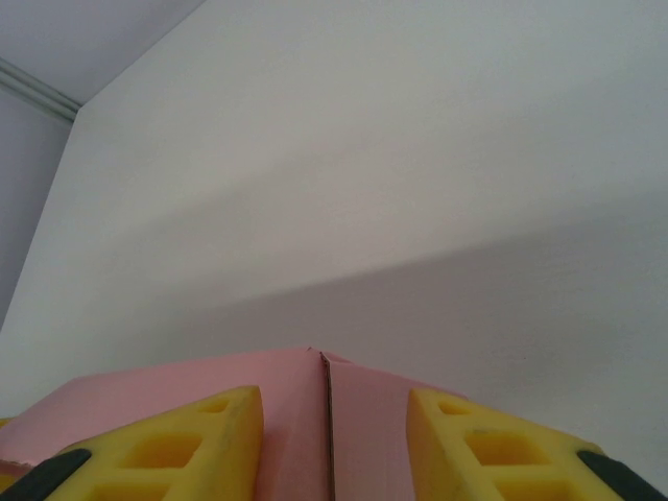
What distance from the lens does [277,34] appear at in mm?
374

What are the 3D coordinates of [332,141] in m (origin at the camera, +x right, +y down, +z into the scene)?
(-0.002, -0.074, 0.277)

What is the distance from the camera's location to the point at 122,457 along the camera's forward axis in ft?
0.204

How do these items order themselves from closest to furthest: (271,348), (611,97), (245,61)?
(611,97) < (271,348) < (245,61)

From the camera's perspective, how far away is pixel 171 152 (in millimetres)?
422

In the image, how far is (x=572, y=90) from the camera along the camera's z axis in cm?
18.9

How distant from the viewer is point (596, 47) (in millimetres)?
189

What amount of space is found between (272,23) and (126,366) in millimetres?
337

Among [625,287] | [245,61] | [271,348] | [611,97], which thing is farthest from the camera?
[245,61]

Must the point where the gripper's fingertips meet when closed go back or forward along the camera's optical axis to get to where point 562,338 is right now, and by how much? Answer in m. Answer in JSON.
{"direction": "forward", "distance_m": 0.063}

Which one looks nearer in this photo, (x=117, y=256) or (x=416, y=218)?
(x=416, y=218)

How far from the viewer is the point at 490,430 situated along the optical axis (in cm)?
7.1

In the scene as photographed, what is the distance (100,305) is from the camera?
15.75 inches

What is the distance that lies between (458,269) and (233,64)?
333 mm

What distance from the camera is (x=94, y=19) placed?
62.3cm

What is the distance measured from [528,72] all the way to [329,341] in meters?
0.174

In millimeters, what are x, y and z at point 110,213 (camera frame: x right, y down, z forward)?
(-260, -42, 466)

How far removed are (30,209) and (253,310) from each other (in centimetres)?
65.2

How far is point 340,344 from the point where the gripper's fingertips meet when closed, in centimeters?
12.4

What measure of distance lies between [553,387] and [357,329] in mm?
94

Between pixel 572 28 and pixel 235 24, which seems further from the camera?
pixel 235 24

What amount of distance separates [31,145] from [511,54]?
819mm

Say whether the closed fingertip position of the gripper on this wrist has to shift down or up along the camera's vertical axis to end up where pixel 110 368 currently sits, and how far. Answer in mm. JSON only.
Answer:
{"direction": "down", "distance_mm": 67}

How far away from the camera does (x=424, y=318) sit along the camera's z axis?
0.194 m

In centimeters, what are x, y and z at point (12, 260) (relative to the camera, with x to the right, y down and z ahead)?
(-53.1, 1.7, 66.1)

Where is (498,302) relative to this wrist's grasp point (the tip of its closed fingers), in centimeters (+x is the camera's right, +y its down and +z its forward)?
(6.9, -1.3, 8.2)

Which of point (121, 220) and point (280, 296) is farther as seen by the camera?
point (121, 220)
